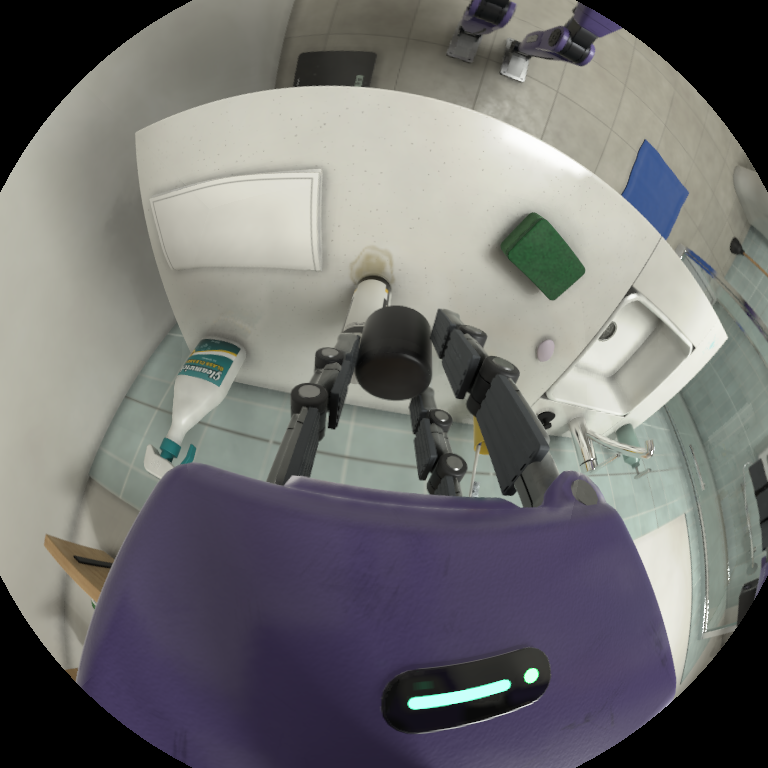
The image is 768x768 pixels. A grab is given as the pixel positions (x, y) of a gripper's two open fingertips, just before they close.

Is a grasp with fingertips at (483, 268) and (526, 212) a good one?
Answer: No

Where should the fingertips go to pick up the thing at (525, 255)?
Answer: [[518, 276], [564, 231]]

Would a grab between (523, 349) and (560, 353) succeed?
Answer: Yes

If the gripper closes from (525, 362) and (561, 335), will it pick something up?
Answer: No

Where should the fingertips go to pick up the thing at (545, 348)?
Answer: [[541, 366], [546, 329]]

